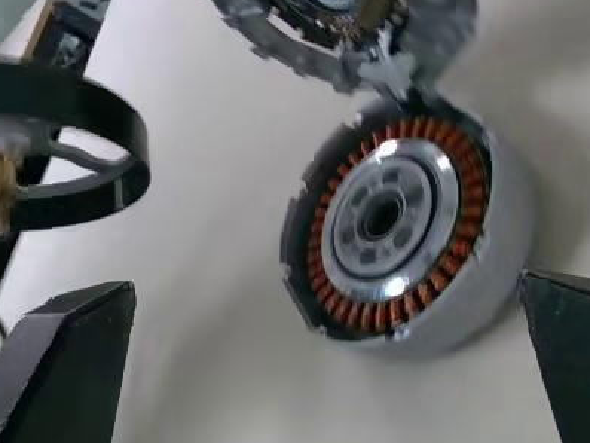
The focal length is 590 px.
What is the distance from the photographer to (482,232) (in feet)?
0.542

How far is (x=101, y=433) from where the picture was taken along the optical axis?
3.28 inches

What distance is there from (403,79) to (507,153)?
43 millimetres

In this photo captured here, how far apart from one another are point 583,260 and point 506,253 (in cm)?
2.2

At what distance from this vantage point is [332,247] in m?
0.212

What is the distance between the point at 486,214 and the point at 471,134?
2.9cm

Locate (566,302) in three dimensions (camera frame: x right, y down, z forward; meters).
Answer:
(0.042, 0.013, 0.092)

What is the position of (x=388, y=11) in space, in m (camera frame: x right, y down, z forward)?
(0.027, -0.061, 0.175)

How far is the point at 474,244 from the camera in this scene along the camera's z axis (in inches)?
6.59

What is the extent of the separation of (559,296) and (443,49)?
10.3cm

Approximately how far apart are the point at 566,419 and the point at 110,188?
146mm

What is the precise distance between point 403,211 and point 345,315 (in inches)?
1.55

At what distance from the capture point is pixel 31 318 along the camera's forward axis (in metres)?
0.076

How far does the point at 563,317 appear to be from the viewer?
0.093 m

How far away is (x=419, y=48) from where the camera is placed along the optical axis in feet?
0.592

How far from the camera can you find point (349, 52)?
196mm

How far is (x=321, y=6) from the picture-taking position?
18.6cm

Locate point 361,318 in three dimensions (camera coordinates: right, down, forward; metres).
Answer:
(0.021, 0.031, 0.190)
